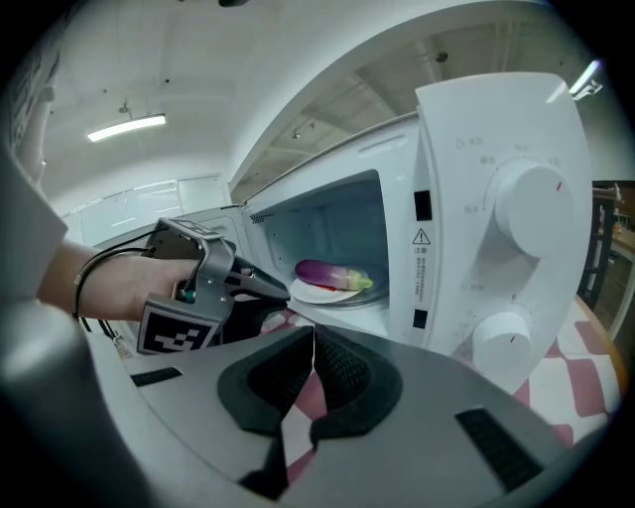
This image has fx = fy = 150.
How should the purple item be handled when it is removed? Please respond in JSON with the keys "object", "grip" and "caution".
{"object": "eggplant", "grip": "gentle, around the middle of the body", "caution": "avoid tipping the plate beneath it or striking the sides of the opening"}
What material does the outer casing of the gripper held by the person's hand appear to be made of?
Grey plastic or metal
From where the camera is, is the eggplant @ (327, 271) the more distant one compared to the spot at pixel (257, 250)?
no
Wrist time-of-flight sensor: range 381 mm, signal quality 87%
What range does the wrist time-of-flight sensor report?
381 mm
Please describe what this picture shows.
The picture shows a wide-angle view from a gripper facing an open white microwave with a purple and green eggplant on a plate inside, while a person's hand operates another gripper at the left, in a bright room with a checked tablecloth.
Measure how far the spot at pixel (425, 162) and the eggplant @ (327, 271) are from each other. (Unit: meters) Round it.
approx. 0.21 m
